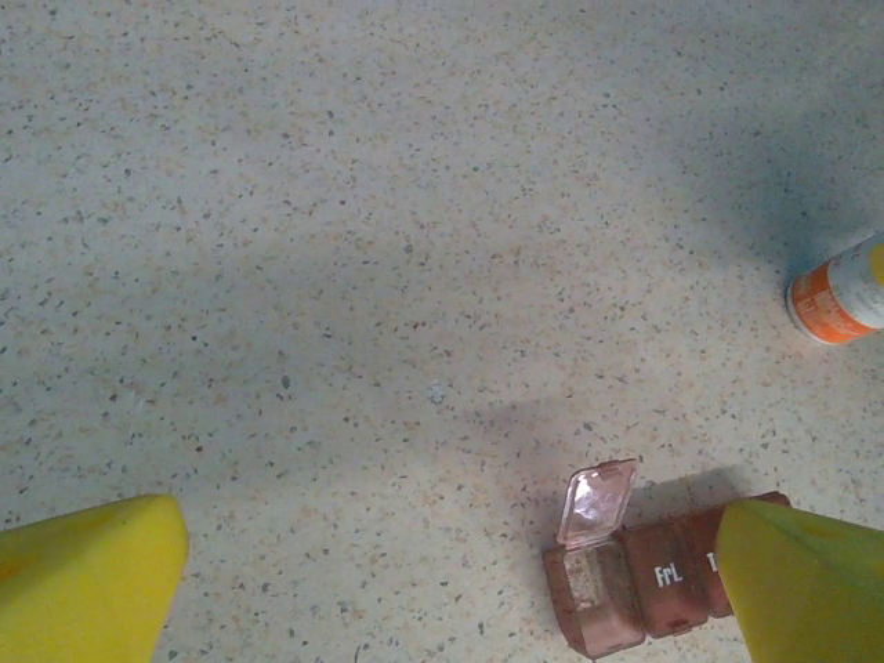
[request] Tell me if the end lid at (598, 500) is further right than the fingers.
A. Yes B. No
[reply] A
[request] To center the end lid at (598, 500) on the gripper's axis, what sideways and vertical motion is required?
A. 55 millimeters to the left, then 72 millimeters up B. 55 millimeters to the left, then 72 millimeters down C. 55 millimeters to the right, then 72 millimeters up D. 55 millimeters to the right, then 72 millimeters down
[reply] D
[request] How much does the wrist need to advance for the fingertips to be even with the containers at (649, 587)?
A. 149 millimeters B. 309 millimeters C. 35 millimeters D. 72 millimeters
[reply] D
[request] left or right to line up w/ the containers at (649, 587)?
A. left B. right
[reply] B
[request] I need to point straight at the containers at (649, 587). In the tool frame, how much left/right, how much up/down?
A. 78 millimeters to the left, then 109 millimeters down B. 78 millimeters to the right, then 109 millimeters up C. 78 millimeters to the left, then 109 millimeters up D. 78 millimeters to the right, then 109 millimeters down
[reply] D
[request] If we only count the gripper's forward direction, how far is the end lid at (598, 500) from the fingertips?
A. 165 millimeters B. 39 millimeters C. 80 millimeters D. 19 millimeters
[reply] C
